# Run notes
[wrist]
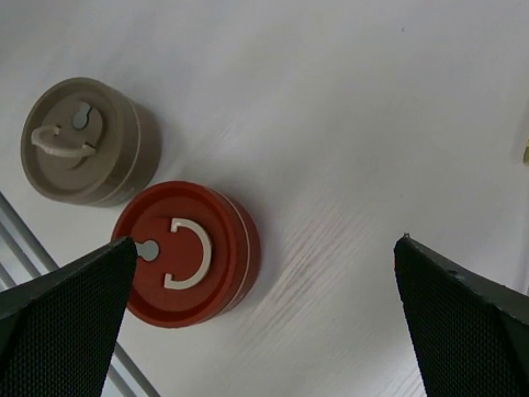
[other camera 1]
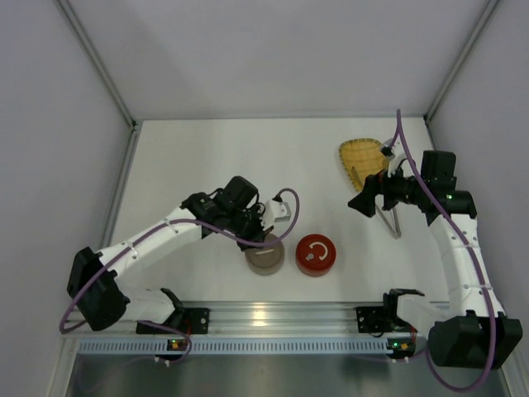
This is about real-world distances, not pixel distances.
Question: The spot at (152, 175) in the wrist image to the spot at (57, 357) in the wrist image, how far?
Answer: approximately 0.334 metres

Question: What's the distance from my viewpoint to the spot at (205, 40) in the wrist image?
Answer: approximately 0.428 metres

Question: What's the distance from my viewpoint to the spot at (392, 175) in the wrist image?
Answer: approximately 0.351 metres

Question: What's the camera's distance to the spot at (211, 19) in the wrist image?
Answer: approximately 0.430 metres

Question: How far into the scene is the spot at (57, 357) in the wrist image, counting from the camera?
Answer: approximately 0.099 metres

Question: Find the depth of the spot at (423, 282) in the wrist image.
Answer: approximately 0.126 metres

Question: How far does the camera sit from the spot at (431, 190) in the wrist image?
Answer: approximately 0.339 metres

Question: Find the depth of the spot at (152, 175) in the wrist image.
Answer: approximately 0.421 metres

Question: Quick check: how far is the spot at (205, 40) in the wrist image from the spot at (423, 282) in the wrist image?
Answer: approximately 0.369 metres

